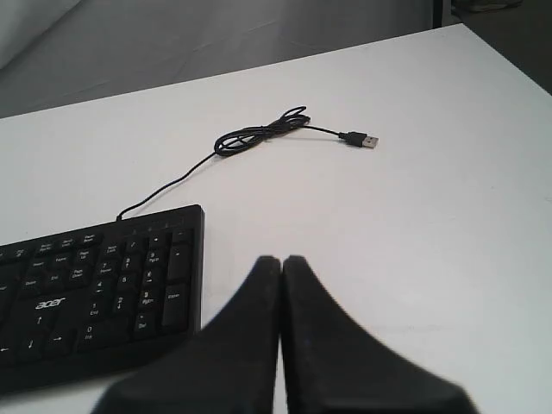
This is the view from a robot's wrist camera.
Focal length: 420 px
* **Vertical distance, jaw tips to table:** 6.1 inches
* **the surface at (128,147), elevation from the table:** 0.0 inches
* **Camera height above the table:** 10.0 inches
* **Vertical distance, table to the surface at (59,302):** 0.9 inches
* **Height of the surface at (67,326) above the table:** 0.9 inches
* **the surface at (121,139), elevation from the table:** 0.0 inches
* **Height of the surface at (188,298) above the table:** 0.8 inches
